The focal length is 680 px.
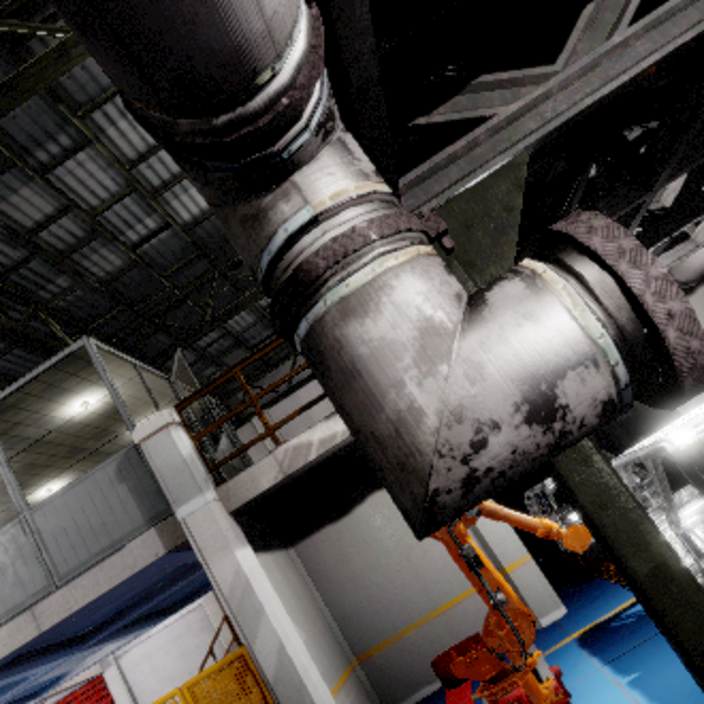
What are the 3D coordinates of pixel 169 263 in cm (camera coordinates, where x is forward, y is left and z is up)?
(1339, 364, 174)

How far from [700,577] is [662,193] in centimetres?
475

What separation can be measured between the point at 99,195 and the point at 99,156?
0.83 meters

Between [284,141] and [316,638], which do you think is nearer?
[284,141]

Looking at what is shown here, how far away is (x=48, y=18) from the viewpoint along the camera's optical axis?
763 centimetres

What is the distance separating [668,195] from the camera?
8883 mm

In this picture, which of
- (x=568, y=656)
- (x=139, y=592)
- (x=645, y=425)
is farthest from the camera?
(x=645, y=425)

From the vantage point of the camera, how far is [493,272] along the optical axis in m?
3.00

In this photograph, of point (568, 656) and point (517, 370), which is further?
point (568, 656)

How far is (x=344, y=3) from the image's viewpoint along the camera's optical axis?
1.71m

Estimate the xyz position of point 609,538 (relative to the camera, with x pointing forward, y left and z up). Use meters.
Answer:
(2.61, -0.96, -0.71)

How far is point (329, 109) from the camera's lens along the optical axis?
1.90 meters

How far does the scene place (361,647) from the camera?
1173 cm

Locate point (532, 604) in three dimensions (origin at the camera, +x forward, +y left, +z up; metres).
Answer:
(11.36, -2.95, -4.20)

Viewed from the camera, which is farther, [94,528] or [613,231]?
[94,528]

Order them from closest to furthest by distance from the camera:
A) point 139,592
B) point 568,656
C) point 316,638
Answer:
1. point 568,656
2. point 316,638
3. point 139,592

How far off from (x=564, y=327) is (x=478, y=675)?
5334 mm

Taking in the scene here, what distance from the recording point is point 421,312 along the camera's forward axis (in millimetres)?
1764

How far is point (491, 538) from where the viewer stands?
1169 cm

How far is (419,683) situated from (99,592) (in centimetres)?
571

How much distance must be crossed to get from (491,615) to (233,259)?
9891 millimetres

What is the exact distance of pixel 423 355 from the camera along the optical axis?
5.66 ft

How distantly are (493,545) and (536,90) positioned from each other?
9752mm
